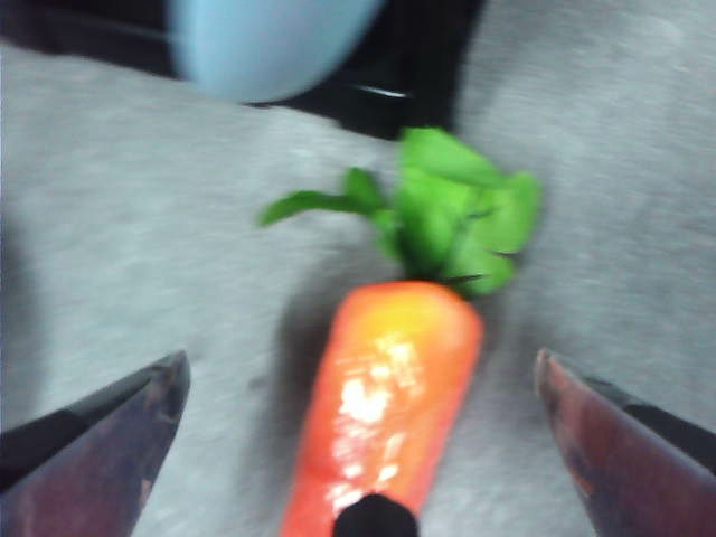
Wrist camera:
- carrot pixel: (387,379)
- point (544,462) observed depth: 151 mm.
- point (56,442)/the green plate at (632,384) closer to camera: Green plate not found.
